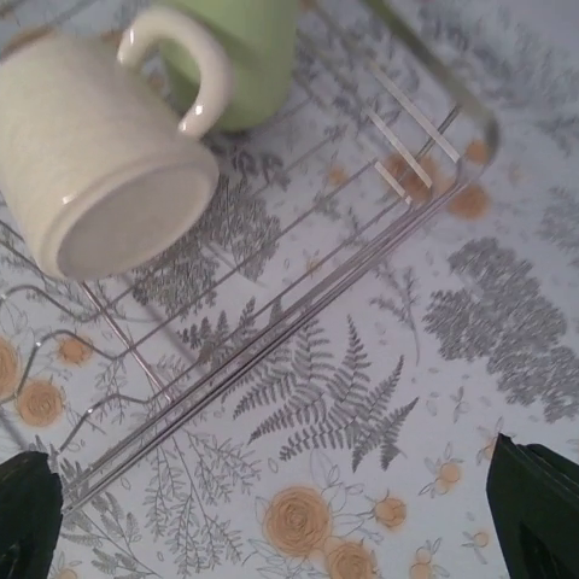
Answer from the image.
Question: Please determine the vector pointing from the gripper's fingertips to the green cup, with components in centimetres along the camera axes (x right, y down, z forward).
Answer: (-1.3, -16.6, 15.7)

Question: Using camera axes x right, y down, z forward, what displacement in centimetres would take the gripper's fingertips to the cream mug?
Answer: (-7.3, -8.8, 12.1)

